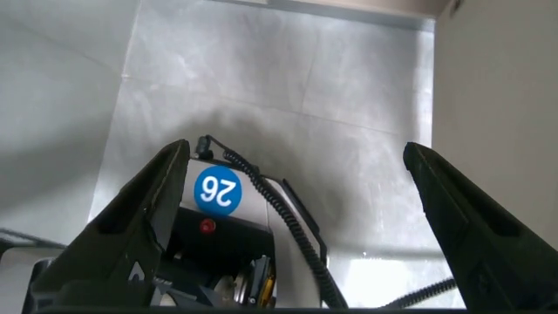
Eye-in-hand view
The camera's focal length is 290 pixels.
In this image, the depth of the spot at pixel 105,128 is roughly 33.9 in.
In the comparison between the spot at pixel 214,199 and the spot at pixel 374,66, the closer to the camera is the spot at pixel 214,199.
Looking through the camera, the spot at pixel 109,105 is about 33.7 in away.
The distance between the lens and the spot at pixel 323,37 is 30.3 in.
